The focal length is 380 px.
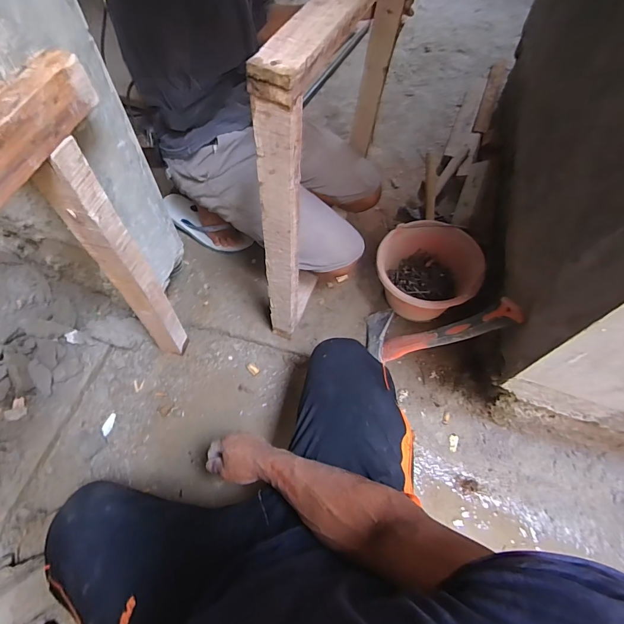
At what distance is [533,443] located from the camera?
84.3cm

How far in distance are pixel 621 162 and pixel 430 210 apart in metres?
0.606

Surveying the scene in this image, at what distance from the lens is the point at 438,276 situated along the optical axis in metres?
0.950

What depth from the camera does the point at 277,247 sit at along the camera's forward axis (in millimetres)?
652

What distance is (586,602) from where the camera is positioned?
0.214m

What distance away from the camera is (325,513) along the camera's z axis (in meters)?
0.478

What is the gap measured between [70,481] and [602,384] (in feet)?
3.281

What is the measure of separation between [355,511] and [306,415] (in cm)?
21.4

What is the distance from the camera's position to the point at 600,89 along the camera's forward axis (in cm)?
62.2

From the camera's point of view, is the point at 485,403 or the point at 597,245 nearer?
the point at 597,245

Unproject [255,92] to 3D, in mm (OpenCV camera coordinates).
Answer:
(-64, -249, 430)

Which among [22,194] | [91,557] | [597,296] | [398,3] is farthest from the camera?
[398,3]

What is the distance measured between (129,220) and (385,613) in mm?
663

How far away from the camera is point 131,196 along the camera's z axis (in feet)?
2.158

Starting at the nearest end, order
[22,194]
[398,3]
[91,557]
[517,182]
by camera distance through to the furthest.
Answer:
1. [91,557]
2. [22,194]
3. [398,3]
4. [517,182]

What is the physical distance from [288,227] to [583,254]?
1.371ft

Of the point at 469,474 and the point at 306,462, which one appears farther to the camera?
the point at 469,474

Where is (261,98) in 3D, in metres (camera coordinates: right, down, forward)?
(-0.058, -0.245, 0.434)

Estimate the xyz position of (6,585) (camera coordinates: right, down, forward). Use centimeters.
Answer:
(-54.5, 48.9, 67.7)

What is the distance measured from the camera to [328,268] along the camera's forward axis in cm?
82.0

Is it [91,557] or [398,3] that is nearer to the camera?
[91,557]

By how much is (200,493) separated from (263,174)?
65.6 cm

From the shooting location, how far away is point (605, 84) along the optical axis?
60.8cm
